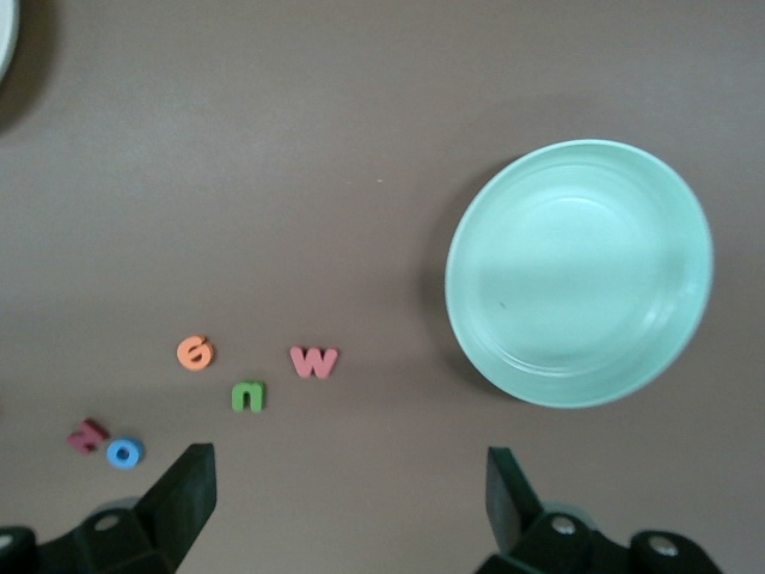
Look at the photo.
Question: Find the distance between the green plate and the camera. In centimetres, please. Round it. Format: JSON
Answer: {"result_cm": 36}

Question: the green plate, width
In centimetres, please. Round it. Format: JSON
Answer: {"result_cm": 20}

